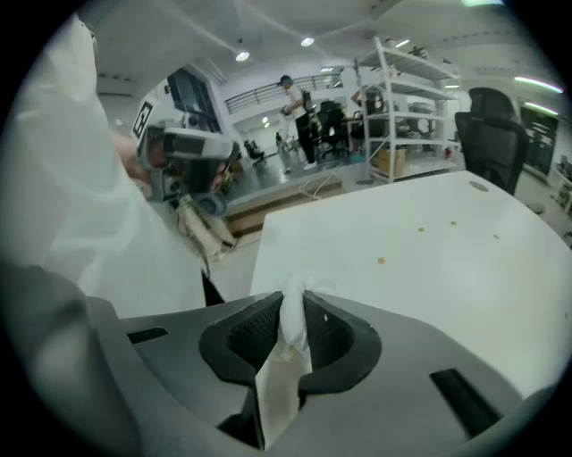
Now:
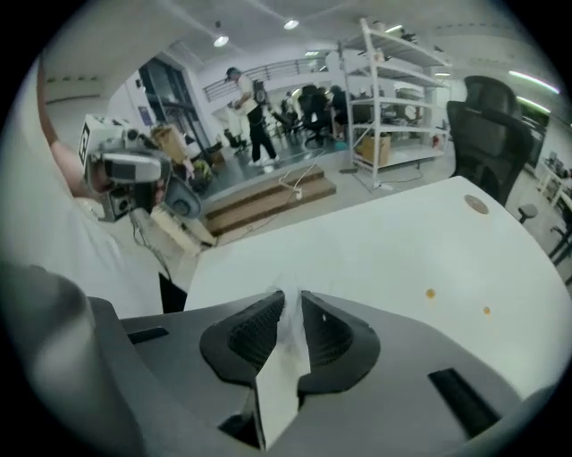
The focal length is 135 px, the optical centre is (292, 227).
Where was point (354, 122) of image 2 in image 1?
[370, 136]
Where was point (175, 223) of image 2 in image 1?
[199, 221]
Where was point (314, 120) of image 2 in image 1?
[331, 133]
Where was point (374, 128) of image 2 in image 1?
[390, 141]
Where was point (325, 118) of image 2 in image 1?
[342, 132]
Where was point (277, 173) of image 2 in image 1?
[297, 182]
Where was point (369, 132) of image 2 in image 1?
[385, 145]
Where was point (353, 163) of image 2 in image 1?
[369, 175]
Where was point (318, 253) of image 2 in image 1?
[373, 206]
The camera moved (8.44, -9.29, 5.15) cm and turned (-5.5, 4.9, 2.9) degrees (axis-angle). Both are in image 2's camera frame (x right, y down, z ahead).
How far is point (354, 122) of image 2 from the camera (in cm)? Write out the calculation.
In image 1: (370, 136)
Lens distortion: too large to triangulate
Estimated depth ≈ 170.2 cm
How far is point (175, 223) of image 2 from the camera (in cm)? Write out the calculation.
In image 1: (199, 221)
Lens distortion: too large to triangulate
Estimated depth ≈ 110.7 cm
